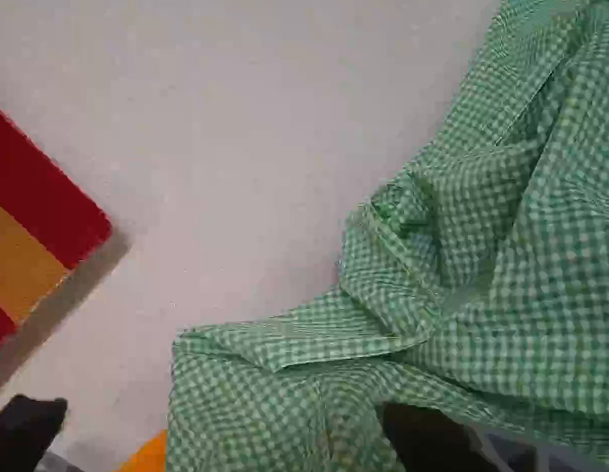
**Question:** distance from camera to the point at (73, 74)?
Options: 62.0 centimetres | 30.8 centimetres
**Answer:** 30.8 centimetres

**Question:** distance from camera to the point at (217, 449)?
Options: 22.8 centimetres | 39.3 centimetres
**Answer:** 22.8 centimetres

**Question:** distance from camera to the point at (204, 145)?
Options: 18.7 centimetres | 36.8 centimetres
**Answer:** 36.8 centimetres

